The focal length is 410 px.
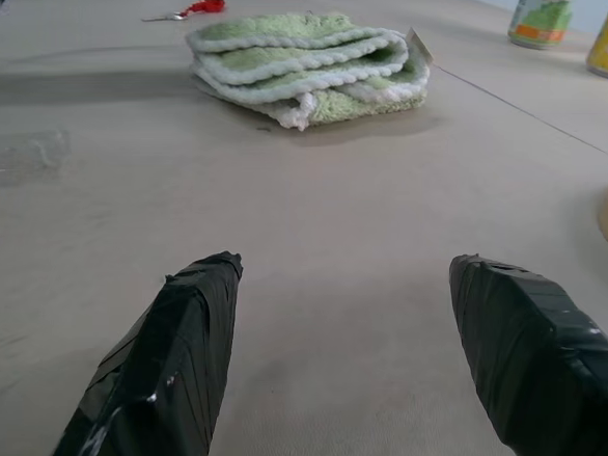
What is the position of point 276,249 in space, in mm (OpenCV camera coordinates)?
(-11, 9, 166)

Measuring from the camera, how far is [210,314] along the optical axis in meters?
0.076

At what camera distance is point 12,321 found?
132 mm

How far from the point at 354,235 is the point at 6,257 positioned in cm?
13.8

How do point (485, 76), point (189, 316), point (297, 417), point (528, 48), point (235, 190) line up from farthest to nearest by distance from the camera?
point (528, 48)
point (485, 76)
point (235, 190)
point (297, 417)
point (189, 316)

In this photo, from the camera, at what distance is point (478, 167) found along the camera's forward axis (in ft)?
0.781

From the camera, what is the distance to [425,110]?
0.305 metres

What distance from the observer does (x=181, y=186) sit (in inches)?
7.88

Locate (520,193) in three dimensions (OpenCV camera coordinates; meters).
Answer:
(0.115, -0.018, 0.217)

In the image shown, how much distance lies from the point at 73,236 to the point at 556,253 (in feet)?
0.679

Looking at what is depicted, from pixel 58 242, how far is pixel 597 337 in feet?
0.579

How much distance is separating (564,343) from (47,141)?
0.257 m

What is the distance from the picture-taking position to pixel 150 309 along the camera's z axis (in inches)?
2.71

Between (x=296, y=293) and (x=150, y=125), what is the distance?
0.165 metres

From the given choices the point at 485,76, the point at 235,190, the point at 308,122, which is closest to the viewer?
the point at 235,190

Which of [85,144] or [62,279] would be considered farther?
[85,144]

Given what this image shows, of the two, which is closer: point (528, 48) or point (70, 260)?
point (70, 260)

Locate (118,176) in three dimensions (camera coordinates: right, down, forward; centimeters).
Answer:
(-9.3, -2.6, 20.6)

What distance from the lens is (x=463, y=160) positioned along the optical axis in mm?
244

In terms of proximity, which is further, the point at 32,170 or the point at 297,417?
the point at 32,170

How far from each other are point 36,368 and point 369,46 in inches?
9.32

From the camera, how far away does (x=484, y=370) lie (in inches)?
3.26

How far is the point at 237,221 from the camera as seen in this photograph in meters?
0.180
